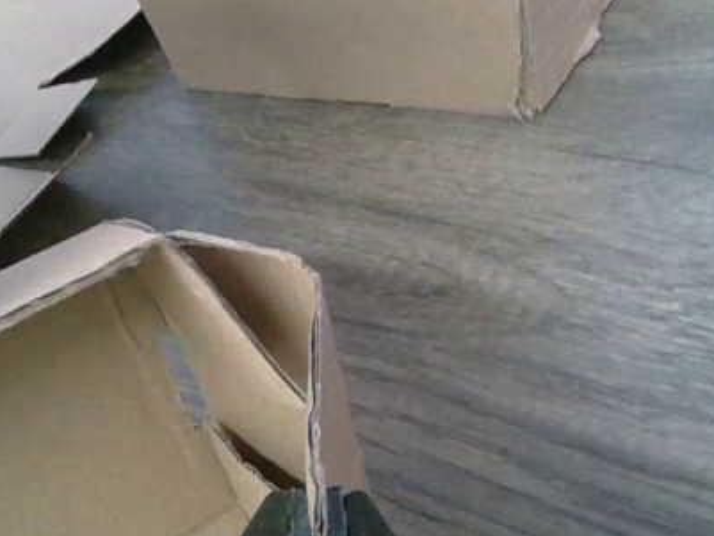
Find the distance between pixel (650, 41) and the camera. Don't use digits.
Twenty-eight centimetres.

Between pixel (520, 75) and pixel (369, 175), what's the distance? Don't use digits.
Seven centimetres.

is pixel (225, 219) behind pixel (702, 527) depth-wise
Yes.

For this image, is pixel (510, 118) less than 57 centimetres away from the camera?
Yes.

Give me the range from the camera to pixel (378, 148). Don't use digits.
Twenty-eight centimetres.

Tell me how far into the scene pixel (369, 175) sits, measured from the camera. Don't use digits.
Twenty-seven centimetres.

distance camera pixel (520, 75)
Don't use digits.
Twenty-six centimetres.

